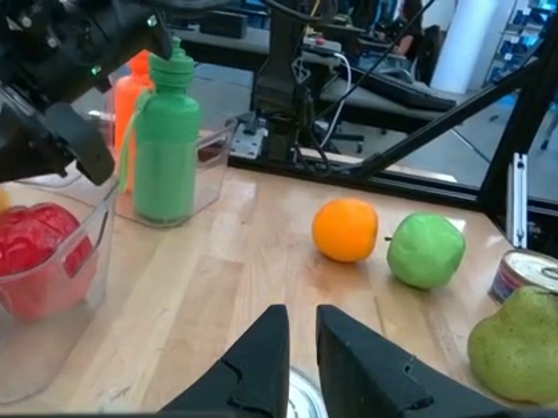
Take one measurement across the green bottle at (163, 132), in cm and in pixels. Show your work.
Actual span ≈ 6.6 cm
Opposite edges: (135, 132), (197, 132)
Span in the image = 197 − 135 = 62 px
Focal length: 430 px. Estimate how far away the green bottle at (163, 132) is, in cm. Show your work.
Depth = focal length × actual span / span in the image = 430 × 6.6 / 62 = 45.8 cm
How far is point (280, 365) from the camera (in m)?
0.074
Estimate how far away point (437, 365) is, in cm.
37.5
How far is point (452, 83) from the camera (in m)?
4.662
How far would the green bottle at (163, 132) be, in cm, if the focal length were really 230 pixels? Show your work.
Depth = focal length × actual span / span in the image = 230 × 6.6 / 62 = 24.5 cm
